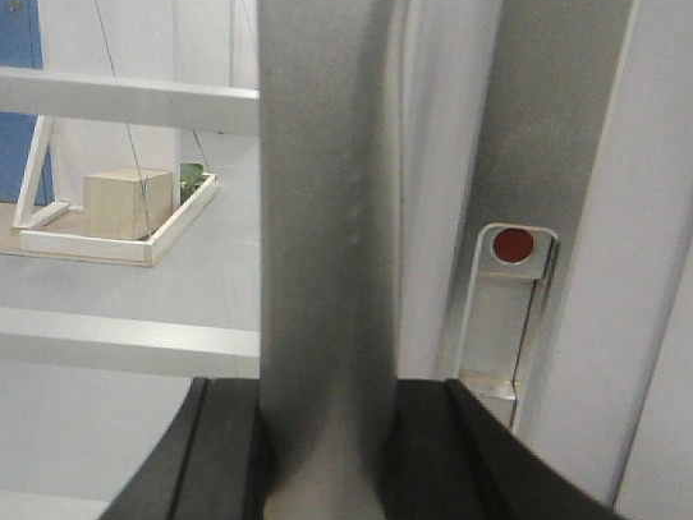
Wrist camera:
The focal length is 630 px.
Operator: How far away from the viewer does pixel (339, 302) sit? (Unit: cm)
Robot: 8.9 centimetres
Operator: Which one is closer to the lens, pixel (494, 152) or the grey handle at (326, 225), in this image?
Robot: the grey handle at (326, 225)
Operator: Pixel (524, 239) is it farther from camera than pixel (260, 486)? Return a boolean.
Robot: true
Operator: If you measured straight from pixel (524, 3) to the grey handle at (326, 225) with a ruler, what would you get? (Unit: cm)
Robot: 13.1 centimetres
